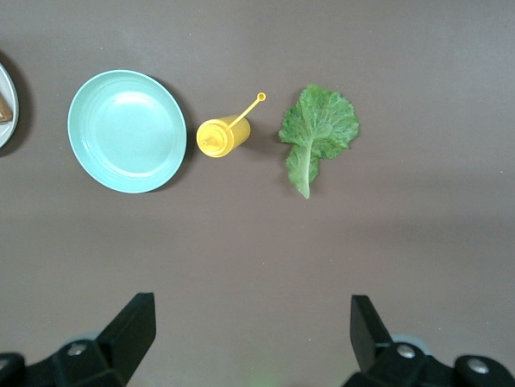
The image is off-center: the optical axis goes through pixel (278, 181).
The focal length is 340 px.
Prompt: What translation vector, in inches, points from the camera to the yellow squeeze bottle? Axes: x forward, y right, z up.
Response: (15.7, -2.8, 2.1)

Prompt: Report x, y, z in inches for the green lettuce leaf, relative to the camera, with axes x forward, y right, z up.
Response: (20.5, 2.6, 3.4)

